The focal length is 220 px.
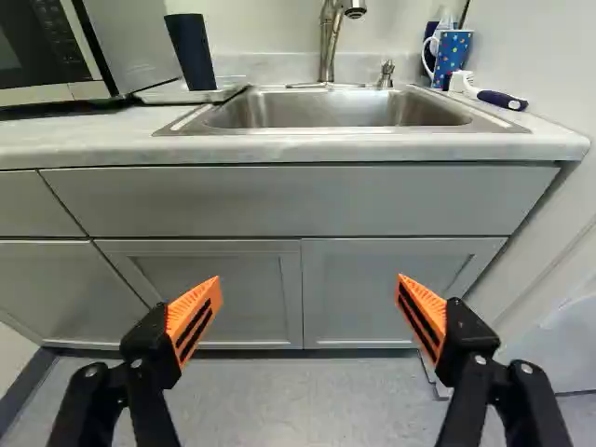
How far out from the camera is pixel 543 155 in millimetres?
354

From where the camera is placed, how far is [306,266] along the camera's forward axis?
543mm

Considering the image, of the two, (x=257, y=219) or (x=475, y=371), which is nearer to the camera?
(x=475, y=371)

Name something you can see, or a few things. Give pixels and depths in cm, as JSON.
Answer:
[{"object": "steel sink", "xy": [334, 109], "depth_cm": 71.7}, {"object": "thin whitish tray", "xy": [168, 96], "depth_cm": 52.2}, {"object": "tall dark cup", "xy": [191, 53], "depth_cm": 50.5}, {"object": "brush", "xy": [497, 98], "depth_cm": 49.5}, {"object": "blue patterned mug", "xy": [453, 55], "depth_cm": 63.0}, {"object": "counter", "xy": [307, 148], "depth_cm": 34.8}]

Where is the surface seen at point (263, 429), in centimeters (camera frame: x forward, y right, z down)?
(72.6, -14.3, 65.2)

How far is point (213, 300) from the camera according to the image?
0.171 metres

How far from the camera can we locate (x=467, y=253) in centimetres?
51.4

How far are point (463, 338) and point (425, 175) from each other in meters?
0.336

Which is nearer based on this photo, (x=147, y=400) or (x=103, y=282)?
(x=147, y=400)

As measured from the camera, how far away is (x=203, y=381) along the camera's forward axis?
0.826 meters

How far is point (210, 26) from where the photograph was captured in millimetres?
711

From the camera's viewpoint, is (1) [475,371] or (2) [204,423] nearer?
(1) [475,371]

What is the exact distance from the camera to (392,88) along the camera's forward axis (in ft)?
2.278

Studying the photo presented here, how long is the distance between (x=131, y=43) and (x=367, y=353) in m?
1.186

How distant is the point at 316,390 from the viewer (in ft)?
2.651

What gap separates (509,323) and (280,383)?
0.737m

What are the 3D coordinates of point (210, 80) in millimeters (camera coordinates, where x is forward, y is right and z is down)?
(567, -245, -387)
